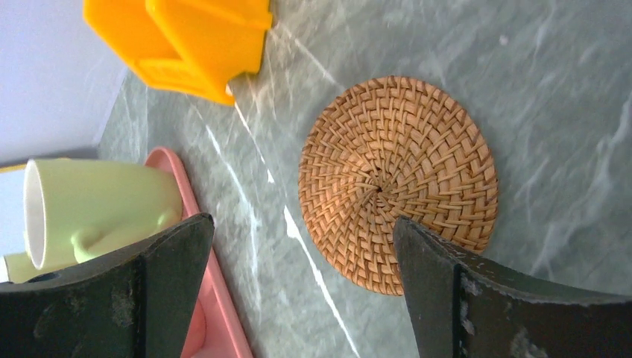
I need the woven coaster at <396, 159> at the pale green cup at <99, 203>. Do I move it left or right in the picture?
left
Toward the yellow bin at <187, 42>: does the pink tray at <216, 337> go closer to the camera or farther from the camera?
closer
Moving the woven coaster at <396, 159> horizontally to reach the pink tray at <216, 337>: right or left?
left
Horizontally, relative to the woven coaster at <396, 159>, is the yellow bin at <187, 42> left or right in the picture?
left
